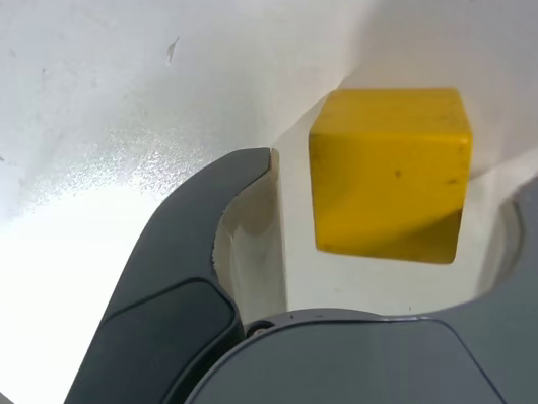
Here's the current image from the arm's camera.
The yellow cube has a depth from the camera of 9.8 centimetres.
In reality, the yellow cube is 3.8 centimetres wide.
